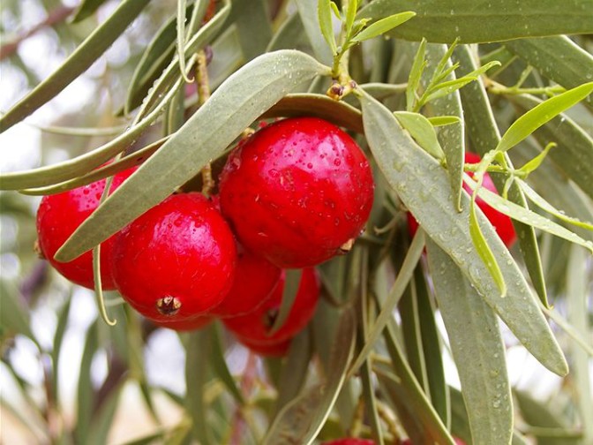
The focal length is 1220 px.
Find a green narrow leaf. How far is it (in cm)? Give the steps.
Location: (454, 230)
Opposite edges: (361, 98), (565, 373)
Span in pixels = √((565 - 361)² + (373 - 98)²) = 342 px
Actual span ≈ 5.5 cm
Depth = focal length · actual span / span in pixels = 1220 · 5.5 / 342 = 19.6 cm
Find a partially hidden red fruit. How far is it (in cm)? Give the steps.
Location: (297, 192)
Opposite edges: (223, 213), (370, 170)
Span in pixels = √((370 - 223)² + (213 - 170)²) = 153 px
Actual span ≈ 2.6 cm
Depth = focal length · actual span / span in pixels = 1220 · 2.6 / 153 = 20.7 cm
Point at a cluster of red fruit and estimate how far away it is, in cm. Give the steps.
Location: (230, 234)
Opposite edges: (74, 282), (371, 192)
Span in pixels = √((371 - 74)² + (282 - 192)²) = 310 px
Actual span ≈ 5.4 cm
Depth = focal length · actual span / span in pixels = 1220 · 5.4 / 310 = 21.3 cm
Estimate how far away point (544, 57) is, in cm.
22.6
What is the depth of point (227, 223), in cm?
21.8
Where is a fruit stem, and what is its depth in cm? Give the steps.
Location: (201, 101)
Opposite edges: (201, 49), (206, 196)
Span in pixels = √((206 - 201)² + (196 - 49)²) = 147 px
Actual span ≈ 2.8 cm
Depth = focal length · actual span / span in pixels = 1220 · 2.8 / 147 = 23.2 cm
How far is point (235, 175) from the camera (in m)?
0.21
